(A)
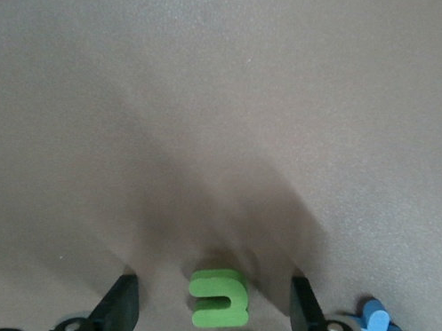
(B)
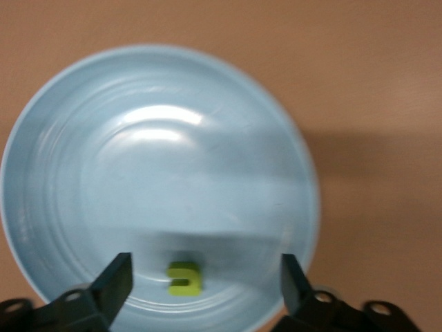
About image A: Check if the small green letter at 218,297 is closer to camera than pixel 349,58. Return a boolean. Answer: false
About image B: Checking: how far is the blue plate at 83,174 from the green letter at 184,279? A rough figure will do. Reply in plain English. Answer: Best guess: 10 cm.
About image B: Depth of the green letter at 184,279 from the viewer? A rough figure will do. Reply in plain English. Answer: It's about 19 cm away.
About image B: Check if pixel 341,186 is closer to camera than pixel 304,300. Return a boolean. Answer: false
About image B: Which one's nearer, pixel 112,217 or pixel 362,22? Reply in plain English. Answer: pixel 362,22
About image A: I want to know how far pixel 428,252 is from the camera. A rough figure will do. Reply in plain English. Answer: 14 cm, roughly.
